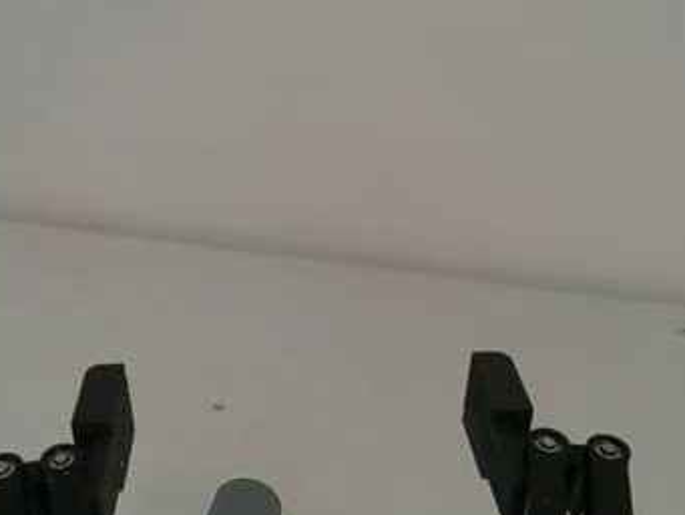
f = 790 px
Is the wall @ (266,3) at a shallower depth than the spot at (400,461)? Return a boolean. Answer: false
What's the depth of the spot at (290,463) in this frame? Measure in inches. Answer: 14.0 inches
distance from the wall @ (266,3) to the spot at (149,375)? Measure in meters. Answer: 0.206 meters
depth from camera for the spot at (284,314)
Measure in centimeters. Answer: 45.3 centimeters
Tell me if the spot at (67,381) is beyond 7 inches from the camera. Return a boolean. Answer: true
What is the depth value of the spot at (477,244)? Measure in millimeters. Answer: 485 millimeters
